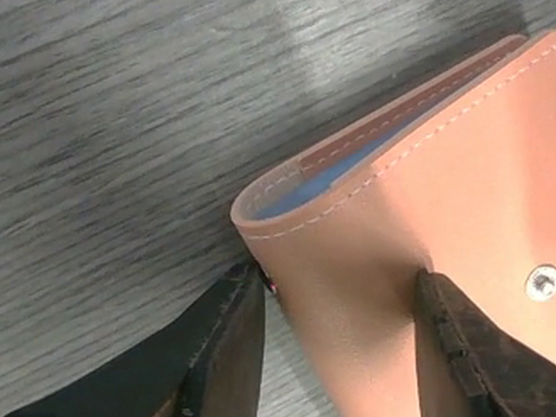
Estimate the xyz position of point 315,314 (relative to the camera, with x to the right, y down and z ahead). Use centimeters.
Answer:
(0.8, 2.1, 14.4)

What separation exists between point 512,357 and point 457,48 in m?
0.078

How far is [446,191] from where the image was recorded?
0.462 ft

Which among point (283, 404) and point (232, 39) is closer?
point (232, 39)

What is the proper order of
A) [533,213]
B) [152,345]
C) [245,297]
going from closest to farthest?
[152,345], [245,297], [533,213]

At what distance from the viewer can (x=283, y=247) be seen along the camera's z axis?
0.134m

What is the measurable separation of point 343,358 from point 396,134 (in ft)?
0.158

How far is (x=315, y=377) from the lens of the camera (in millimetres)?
170

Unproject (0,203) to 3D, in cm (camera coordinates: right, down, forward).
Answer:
(-4.7, -0.1, 13.0)

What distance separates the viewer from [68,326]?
0.471ft

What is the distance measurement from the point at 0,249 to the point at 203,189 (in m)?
0.037

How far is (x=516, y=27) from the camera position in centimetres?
15.3

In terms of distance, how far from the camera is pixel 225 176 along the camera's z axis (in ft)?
0.469

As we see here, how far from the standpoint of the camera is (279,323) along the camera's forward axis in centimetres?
16.0

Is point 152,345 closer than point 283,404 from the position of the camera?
Yes

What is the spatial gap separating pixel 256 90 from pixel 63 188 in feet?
0.128

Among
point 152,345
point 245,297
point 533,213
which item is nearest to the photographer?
point 152,345

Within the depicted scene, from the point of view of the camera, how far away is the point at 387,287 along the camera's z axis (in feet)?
0.470

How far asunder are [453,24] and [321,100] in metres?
0.032

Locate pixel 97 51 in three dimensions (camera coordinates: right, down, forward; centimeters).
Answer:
(-3.0, -2.7, 12.6)

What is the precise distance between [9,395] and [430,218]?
0.287 feet

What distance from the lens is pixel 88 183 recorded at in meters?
0.135

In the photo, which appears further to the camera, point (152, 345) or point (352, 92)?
point (352, 92)
